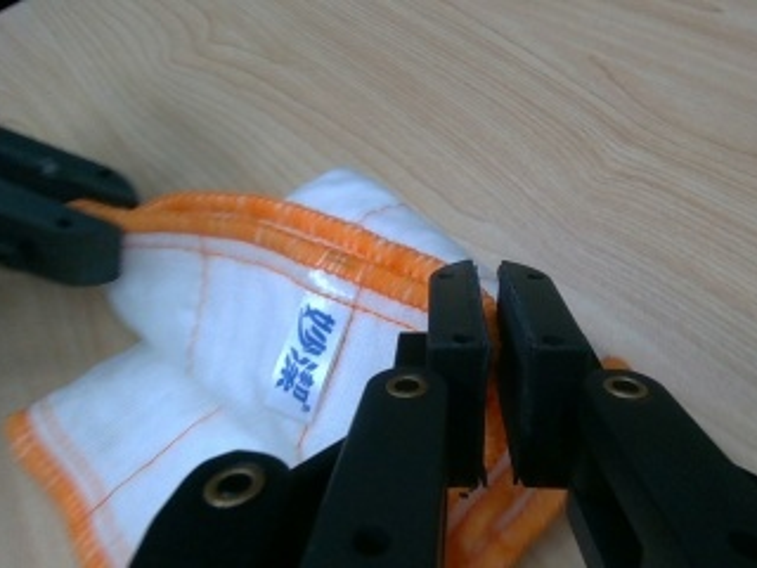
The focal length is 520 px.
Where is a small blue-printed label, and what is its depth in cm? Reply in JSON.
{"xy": [301, 372], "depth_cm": 13.2}
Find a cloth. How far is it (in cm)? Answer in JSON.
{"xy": [270, 289], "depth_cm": 13.7}
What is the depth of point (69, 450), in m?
0.149
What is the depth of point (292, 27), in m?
0.291
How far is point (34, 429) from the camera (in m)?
0.155
